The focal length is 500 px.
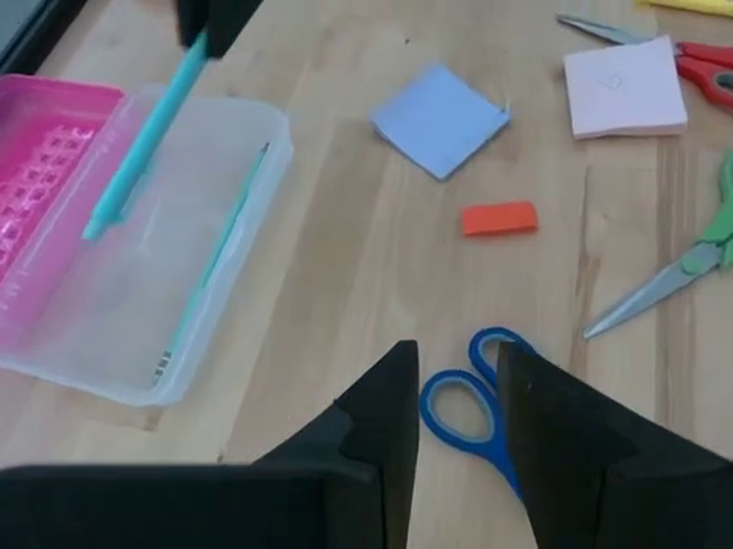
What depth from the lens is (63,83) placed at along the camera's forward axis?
0.41 metres

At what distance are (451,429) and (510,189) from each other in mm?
166

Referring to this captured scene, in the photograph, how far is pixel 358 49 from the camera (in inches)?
16.55

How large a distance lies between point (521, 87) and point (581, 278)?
6.51 inches

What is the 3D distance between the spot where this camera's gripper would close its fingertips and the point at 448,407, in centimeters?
18.0

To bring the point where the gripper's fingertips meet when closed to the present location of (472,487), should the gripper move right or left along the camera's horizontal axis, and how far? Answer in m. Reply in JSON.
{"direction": "right", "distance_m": 0.036}

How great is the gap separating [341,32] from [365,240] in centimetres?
21.2

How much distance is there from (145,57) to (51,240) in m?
0.21

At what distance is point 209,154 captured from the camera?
39.0cm

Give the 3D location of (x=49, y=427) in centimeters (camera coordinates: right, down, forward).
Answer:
(-19.3, 9.4, 32.0)

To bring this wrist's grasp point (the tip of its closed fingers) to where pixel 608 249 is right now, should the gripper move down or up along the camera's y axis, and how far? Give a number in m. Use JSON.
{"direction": "up", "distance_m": 0.036}

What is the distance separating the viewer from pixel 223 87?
428mm

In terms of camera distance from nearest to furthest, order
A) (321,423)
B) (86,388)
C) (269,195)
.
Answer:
(321,423) < (86,388) < (269,195)

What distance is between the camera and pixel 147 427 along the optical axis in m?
0.31

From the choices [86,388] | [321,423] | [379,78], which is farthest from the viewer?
[379,78]

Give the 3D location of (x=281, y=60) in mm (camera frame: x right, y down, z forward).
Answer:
(-71, -183, 430)

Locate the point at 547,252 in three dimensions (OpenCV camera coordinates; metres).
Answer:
(0.116, -0.014, 0.308)

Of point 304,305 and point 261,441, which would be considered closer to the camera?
point 261,441

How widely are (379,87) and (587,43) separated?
0.557 feet

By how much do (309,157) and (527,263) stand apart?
0.18 metres

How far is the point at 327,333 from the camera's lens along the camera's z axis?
1.024 feet

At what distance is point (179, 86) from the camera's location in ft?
0.79

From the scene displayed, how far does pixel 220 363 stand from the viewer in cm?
31.7

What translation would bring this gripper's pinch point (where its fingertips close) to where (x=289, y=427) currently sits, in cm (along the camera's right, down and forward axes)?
(-6.5, 6.9, 18.2)

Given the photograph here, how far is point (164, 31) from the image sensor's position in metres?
0.48

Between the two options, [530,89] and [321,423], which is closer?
[321,423]
